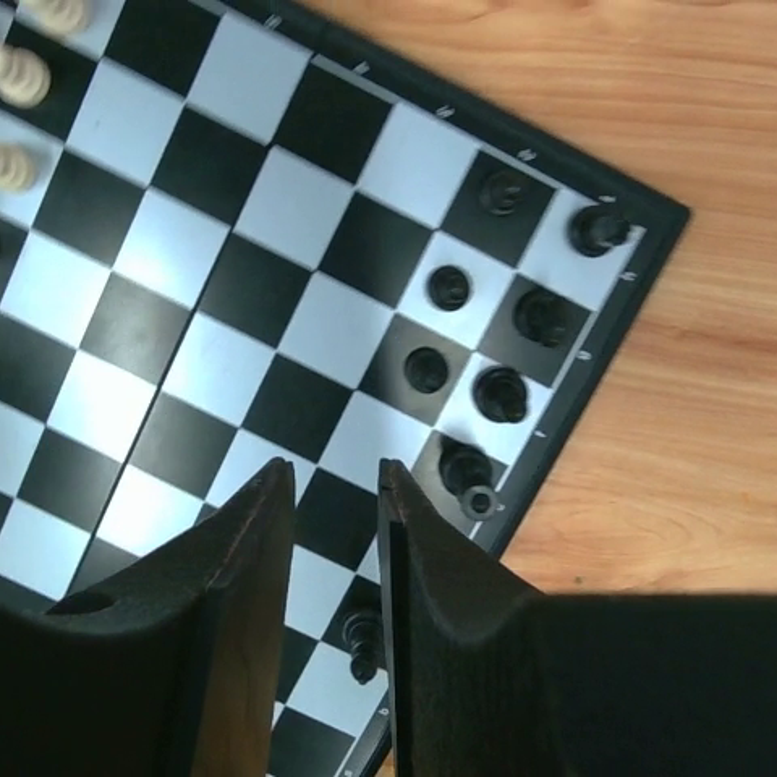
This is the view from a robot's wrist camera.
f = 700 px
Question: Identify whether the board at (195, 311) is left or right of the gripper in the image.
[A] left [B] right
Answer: A

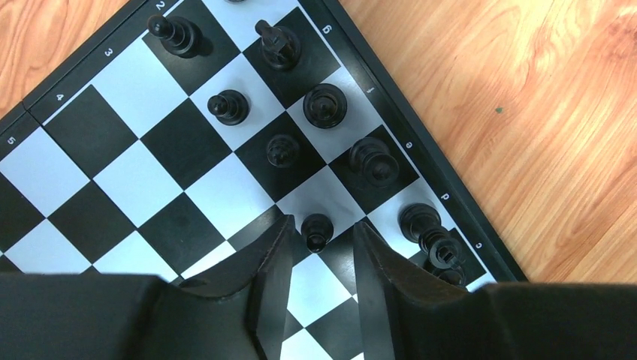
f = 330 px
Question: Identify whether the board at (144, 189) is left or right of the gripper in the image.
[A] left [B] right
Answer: A

